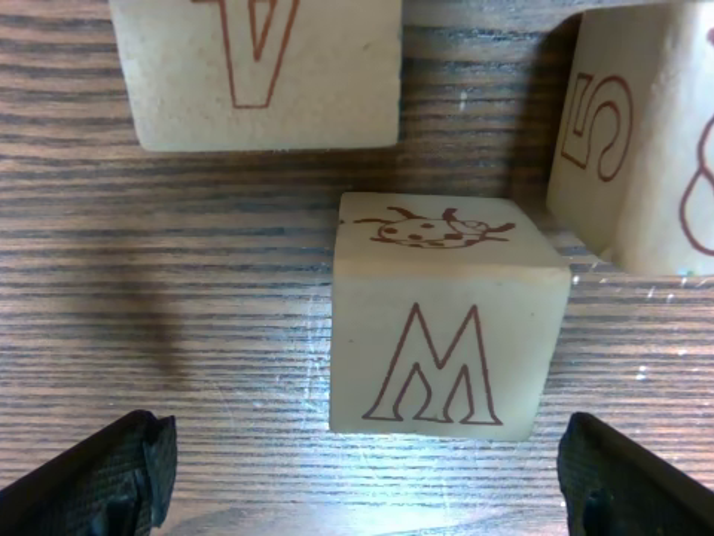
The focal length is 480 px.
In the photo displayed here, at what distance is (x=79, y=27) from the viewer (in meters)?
0.077

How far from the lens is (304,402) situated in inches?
4.33

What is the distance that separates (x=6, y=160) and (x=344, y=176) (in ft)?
0.203

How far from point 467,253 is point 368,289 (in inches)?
0.56

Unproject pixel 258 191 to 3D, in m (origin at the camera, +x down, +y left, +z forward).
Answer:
(-0.014, 0.018, 0.088)

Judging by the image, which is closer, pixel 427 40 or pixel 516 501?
pixel 427 40

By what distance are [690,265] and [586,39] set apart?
0.036 meters

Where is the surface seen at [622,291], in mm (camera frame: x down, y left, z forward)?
(5, -52, 95)

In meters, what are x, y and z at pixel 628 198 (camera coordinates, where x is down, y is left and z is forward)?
(-0.008, -0.033, 0.059)

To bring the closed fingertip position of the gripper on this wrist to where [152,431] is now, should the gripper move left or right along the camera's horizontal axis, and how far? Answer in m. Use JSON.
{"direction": "left", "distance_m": 0.037}

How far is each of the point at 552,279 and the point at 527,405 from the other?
2.0 centimetres

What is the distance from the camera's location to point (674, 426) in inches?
4.32

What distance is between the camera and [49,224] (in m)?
0.092

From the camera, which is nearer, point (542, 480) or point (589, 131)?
point (589, 131)

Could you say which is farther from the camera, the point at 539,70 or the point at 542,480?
the point at 542,480

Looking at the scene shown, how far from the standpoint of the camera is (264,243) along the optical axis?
0.304 feet

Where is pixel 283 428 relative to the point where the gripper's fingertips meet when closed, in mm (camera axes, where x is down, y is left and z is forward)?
(4, 15, 18)

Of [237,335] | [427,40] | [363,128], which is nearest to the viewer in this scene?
[363,128]

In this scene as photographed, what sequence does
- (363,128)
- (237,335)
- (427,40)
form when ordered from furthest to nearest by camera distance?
(237,335) → (427,40) → (363,128)

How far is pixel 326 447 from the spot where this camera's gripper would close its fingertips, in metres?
0.023

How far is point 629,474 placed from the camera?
0.237ft

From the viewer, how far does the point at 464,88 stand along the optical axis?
0.261 ft

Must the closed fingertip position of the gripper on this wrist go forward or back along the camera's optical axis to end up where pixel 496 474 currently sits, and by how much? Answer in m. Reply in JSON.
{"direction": "forward", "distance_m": 0.023}

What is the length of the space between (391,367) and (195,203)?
0.049 metres

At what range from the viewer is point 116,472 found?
0.078m

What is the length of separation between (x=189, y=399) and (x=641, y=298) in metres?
0.099

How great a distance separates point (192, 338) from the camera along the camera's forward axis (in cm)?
10.3
